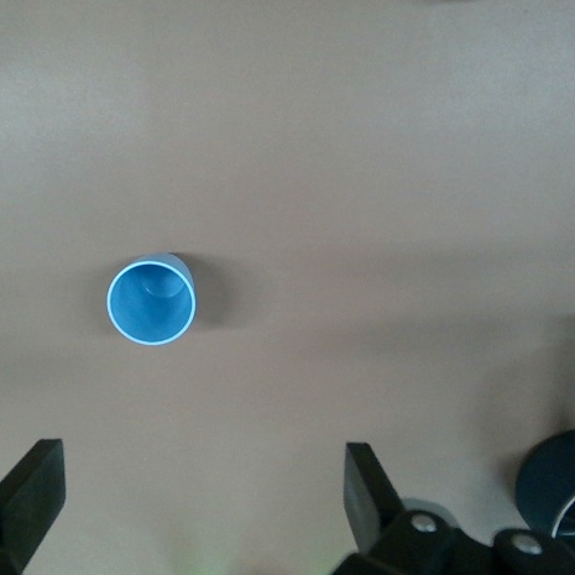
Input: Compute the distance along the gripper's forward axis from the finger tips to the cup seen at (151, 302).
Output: Approximately 14.3 inches
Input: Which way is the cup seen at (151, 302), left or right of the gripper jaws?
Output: Left
